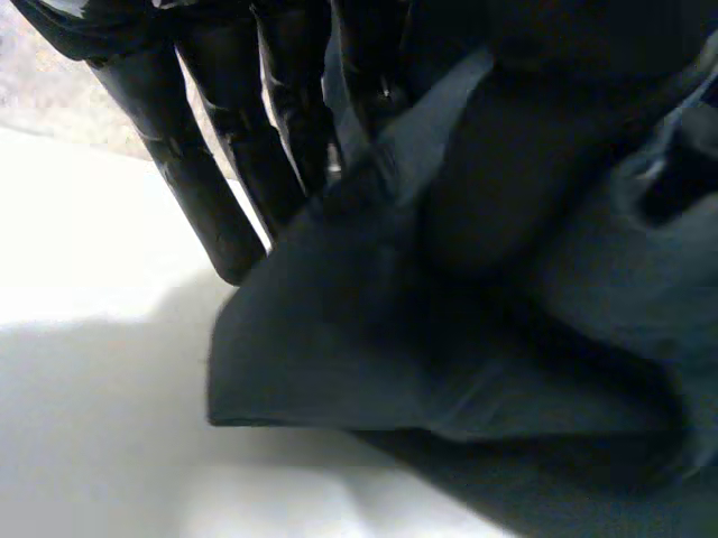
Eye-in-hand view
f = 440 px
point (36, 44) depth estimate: 532 mm.
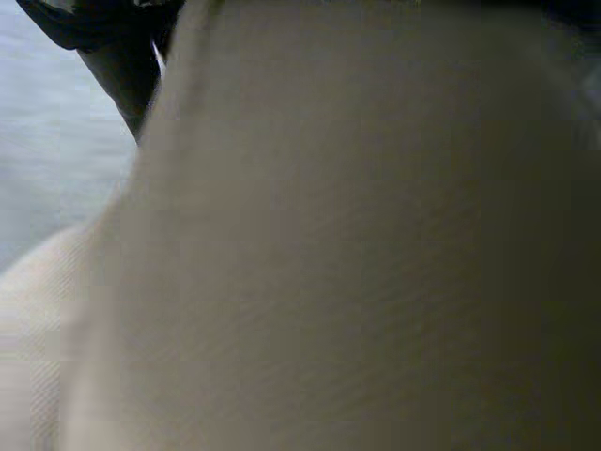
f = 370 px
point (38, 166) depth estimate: 575 mm.
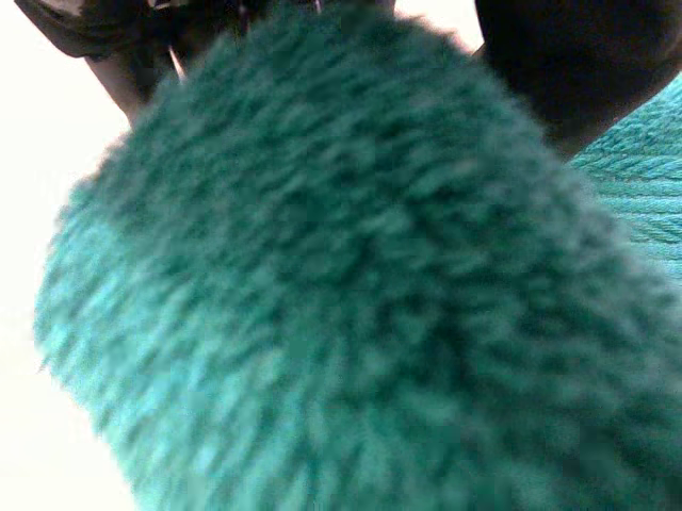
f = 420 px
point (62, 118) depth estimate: 487 mm.
